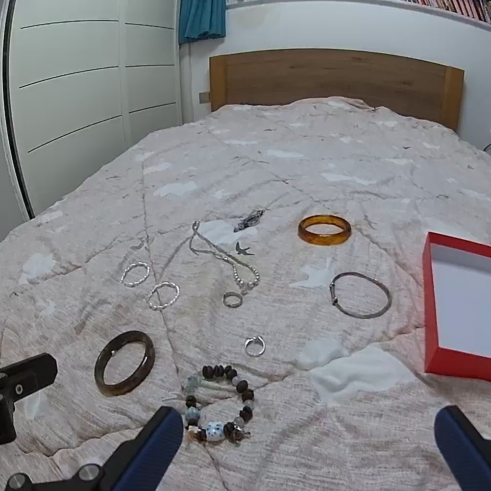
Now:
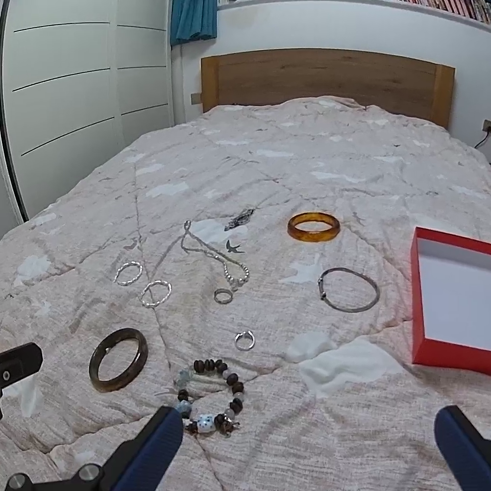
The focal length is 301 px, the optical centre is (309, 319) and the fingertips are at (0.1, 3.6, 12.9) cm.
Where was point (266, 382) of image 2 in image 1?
[277, 390]
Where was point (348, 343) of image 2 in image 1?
[360, 350]
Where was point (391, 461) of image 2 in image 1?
[403, 472]
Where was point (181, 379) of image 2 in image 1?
[189, 385]
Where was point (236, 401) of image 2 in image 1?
[247, 409]
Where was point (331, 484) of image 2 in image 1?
out of view
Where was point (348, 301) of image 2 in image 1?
[360, 306]
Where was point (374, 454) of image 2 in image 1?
[386, 465]
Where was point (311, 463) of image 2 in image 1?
[322, 474]
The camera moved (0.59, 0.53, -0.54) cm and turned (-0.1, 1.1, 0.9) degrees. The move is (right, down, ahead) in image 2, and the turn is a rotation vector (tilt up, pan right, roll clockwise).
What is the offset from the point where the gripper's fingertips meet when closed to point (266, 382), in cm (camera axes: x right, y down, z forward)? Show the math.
Match in image 1: (277, 390)
Lens distortion: small
Without the rotation = (277, 390) rotated by (0.1, -1.1, -0.9) degrees = (272, 390)
Shift in y = 390 − 382 = 8 px, too small to triangulate
Depth ≈ 24.1 cm
Right of the camera ≈ -3.5 cm
Down from the camera ≈ 5.2 cm
Offset = (right, down, depth) − fingertips = (-3.5, 5.2, 24.1) − (0.1, 3.6, 12.9) = (-3.6, 1.6, 11.2) cm
Between the fingers? no
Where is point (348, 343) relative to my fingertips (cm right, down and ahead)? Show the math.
Match in image 1: (360, 350)
Lens distortion: small
Without the rotation = (360, 350) rotated by (0.1, -1.1, -0.9) degrees = (355, 349)
Shift in x = 355 − 348 = 7 px, too small to triangulate
Depth ≈ 27.5 cm
Right of the camera = (x − centre x) × depth ÷ focal length = (348 − 309) × 27.5 ÷ 301 = 3.6 cm
Down from the camera = (y − centre y) × depth ÷ focal length = (343 − 319) × 27.5 ÷ 301 = 2.2 cm
Offset = (right, down, depth) − fingertips = (3.6, 2.2, 27.5) − (0.1, 3.6, 12.9) = (3.5, -1.4, 14.6) cm
Between the fingers? no
